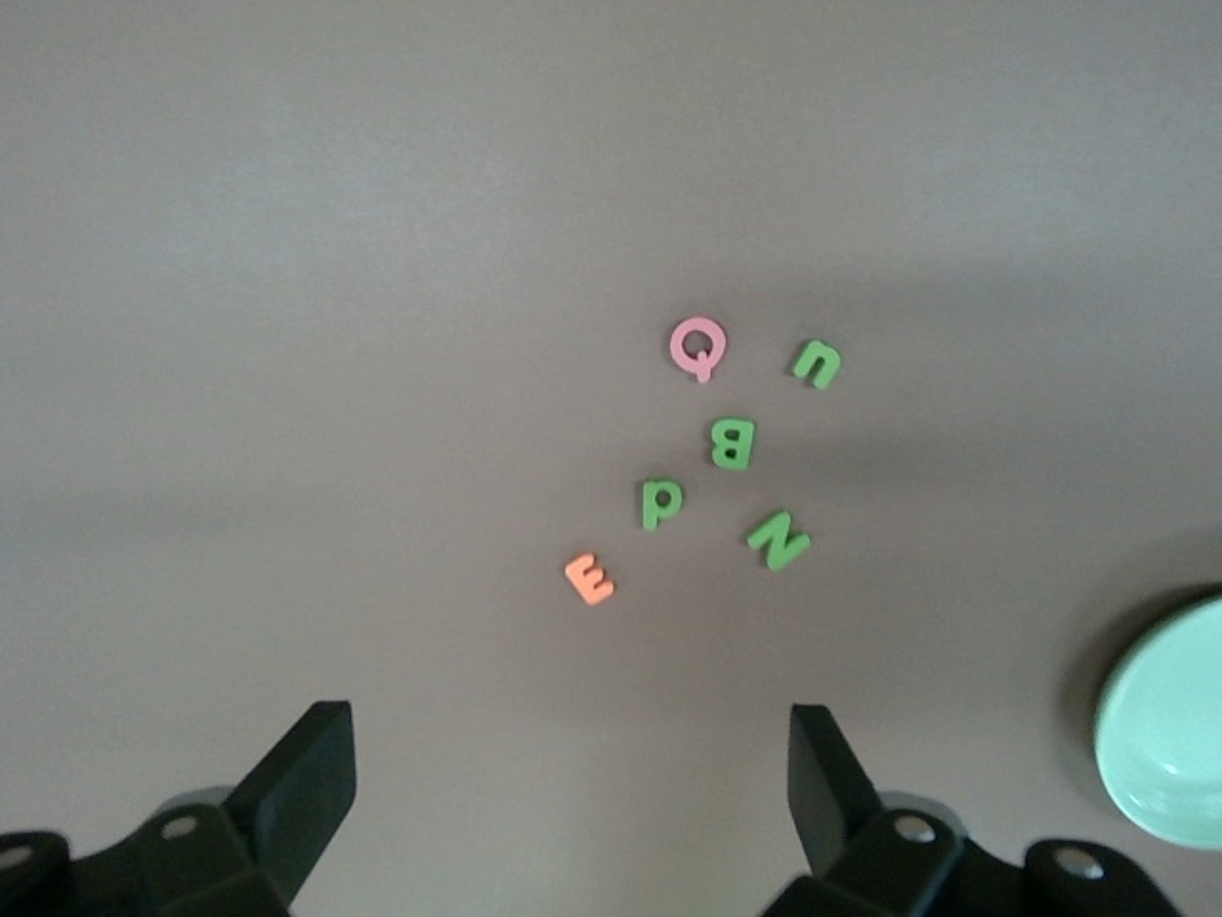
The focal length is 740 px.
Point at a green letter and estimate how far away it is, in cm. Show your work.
Position in the image: (732, 434)
Edges: (732, 419), (732, 469)
Size in pixels = 469 - 419 = 50 px
Actual size: about 3.1 cm
Depth = focal length * actual size / size in pixels = 740 * 3.1 / 50 = 45.9 cm
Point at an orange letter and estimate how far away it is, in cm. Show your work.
Position in the image: (587, 577)
Edges: (575, 560), (603, 599)
Size in pixels = sqrt((603 - 575)^2 + (599 - 560)^2) = 48 px
Actual size: about 3.2 cm
Depth = focal length * actual size / size in pixels = 740 * 3.2 / 48 = 49.3 cm
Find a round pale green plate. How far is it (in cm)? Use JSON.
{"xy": [1159, 705], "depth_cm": 51.5}
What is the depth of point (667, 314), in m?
0.45
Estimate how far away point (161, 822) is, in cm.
10.4
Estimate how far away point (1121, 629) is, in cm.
50.4
